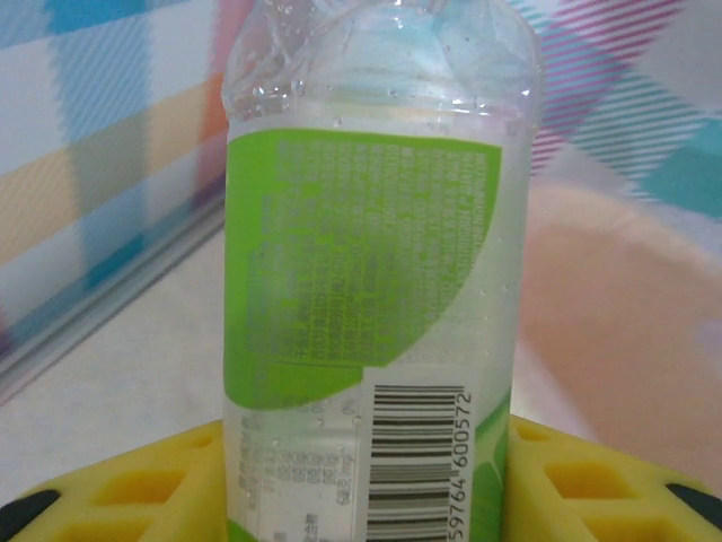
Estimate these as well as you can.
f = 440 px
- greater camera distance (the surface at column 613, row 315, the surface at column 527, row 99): surface at column 613, row 315
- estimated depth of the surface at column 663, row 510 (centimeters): 6
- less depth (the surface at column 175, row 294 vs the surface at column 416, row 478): surface at column 416, row 478
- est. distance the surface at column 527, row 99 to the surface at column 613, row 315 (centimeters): 37
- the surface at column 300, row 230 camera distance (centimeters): 6
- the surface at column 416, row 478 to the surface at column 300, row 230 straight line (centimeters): 4
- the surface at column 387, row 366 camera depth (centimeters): 6
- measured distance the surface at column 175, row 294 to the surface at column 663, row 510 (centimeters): 49
